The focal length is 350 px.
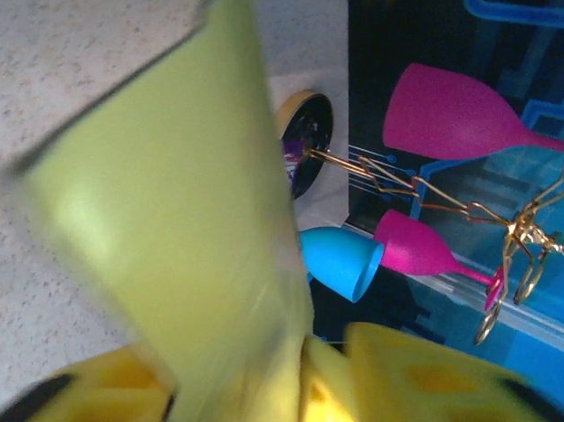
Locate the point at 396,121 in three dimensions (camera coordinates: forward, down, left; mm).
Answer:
(327, -83, -107)

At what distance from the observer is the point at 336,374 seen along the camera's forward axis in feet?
0.367

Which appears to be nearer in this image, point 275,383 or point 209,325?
point 209,325

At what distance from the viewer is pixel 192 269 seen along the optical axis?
61mm

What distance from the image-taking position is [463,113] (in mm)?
305

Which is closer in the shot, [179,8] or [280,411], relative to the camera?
[280,411]

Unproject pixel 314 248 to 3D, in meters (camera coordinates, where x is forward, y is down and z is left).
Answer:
(0.451, 0.048, -0.041)

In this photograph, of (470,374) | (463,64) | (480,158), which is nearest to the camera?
(470,374)

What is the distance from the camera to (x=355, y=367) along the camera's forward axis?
3.36 inches

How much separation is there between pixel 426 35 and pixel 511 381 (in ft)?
1.565

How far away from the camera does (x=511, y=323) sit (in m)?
0.706

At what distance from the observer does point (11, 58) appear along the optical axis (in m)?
0.197

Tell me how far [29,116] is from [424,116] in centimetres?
30.2

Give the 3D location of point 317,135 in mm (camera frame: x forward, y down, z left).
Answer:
(501, -107, -50)

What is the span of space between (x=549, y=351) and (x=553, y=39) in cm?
58.9

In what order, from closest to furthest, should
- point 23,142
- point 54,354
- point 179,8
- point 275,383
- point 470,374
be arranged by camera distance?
1. point 470,374
2. point 275,383
3. point 23,142
4. point 179,8
5. point 54,354

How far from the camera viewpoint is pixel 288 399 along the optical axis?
0.344 ft

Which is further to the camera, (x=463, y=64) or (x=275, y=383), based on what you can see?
(x=463, y=64)

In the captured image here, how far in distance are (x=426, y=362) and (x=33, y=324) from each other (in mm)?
310

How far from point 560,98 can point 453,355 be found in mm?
474

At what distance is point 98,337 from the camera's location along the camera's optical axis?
1.100ft

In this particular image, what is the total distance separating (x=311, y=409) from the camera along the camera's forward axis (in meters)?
0.113

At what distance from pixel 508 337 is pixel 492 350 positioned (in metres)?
0.044
